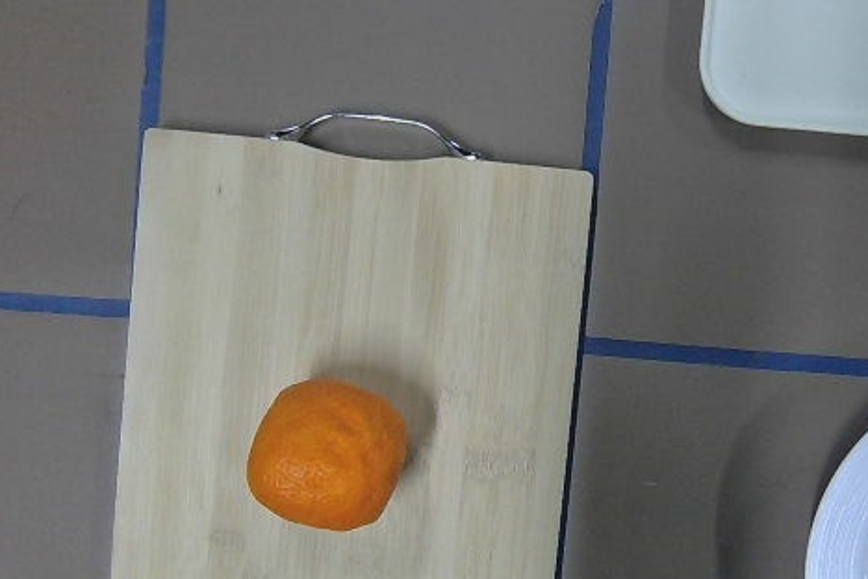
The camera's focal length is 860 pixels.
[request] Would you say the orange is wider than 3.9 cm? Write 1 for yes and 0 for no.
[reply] 1
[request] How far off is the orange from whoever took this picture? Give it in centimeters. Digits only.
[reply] 40.6
